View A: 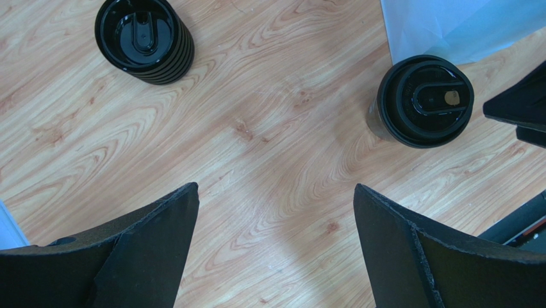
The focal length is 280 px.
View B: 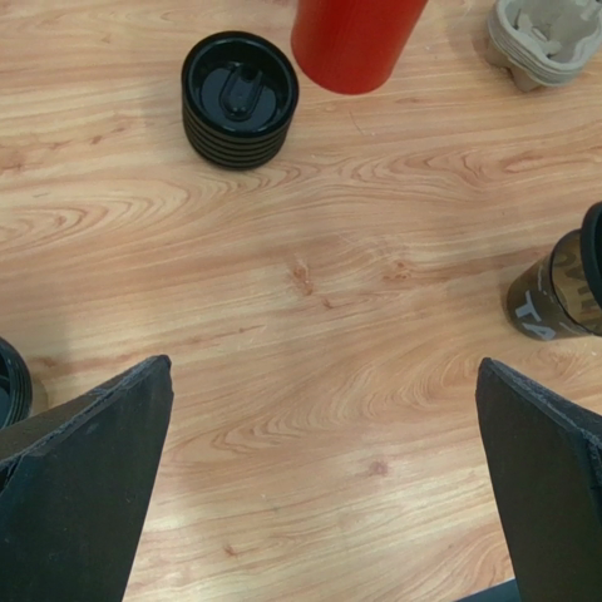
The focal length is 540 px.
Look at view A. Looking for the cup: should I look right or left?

Right.

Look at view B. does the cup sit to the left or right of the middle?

Right.

